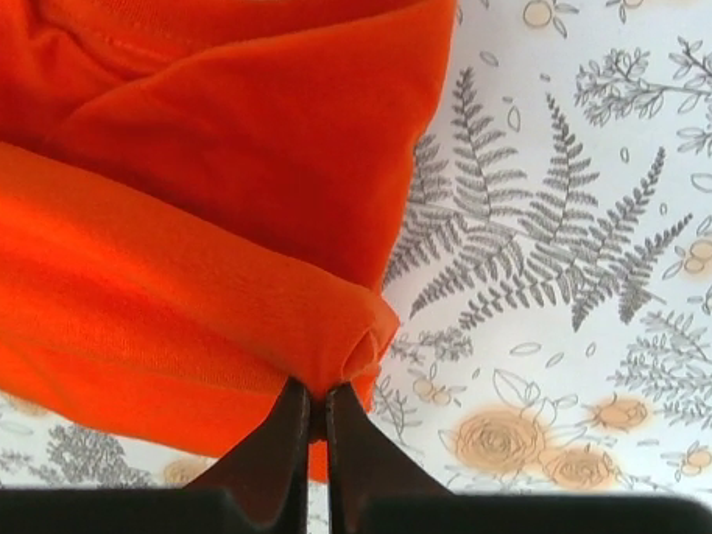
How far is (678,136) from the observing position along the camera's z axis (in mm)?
210

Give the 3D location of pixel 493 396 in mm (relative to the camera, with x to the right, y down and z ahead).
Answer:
(62, 59, 277)

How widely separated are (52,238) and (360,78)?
0.105 m

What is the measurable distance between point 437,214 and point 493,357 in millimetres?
72

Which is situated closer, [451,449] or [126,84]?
[126,84]

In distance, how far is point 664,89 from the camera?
0.204 metres

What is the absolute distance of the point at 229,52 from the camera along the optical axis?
0.200m

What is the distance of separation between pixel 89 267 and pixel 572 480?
0.809 ft

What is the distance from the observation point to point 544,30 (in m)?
0.200

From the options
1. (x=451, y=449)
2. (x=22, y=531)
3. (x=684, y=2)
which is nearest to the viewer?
(x=22, y=531)

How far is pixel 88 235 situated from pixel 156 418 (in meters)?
0.104

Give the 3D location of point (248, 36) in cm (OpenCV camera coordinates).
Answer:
(-3.6, -7.7, 20.6)

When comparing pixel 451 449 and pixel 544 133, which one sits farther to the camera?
pixel 451 449

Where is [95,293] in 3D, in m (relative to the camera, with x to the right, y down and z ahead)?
(-0.070, 0.007, 0.162)

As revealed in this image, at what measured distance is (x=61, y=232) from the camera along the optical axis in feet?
0.527

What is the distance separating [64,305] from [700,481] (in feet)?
0.933

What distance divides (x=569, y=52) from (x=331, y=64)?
0.250 ft

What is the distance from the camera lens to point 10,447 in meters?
0.350

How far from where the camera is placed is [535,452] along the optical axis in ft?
0.955

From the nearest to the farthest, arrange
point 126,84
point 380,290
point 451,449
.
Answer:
point 126,84
point 380,290
point 451,449

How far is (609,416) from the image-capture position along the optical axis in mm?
274

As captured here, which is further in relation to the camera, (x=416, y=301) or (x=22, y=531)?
(x=416, y=301)

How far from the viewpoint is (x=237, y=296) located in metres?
0.145
